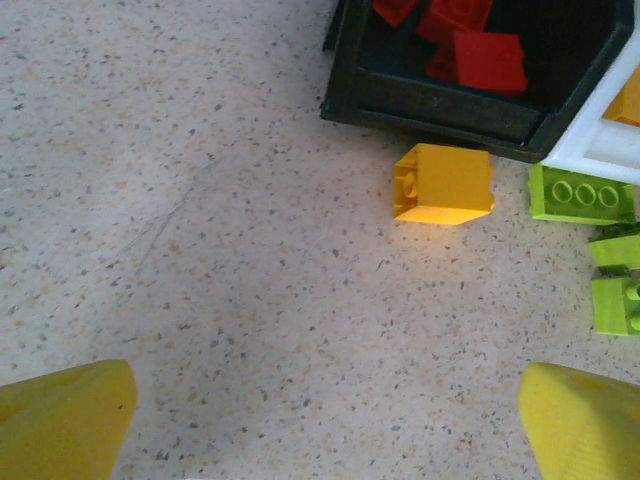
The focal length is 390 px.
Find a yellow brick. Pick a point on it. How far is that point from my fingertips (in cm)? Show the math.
Where the fingertips would meet: pixel (325, 382), depth: about 9.3 cm
Yellow brick: pixel (441, 182), depth: about 18.5 cm
Ahead = object depth - fingertip depth = 18.5 - 9.3 = 9.2 cm
Right of the fingertips: about 5.7 cm
Down from the fingertips: about -6.1 cm
Distance = sqrt(ahead^2 + right^2 + down^2) = sqrt(9.2^2 + 5.7^2 + (-6.1)^2) = 12.4 cm
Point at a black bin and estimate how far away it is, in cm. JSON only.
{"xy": [381, 89], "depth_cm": 17.8}
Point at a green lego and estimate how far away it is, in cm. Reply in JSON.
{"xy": [572, 197], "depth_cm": 22.4}
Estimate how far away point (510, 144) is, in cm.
19.5
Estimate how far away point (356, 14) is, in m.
0.15
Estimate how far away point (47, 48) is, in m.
0.19
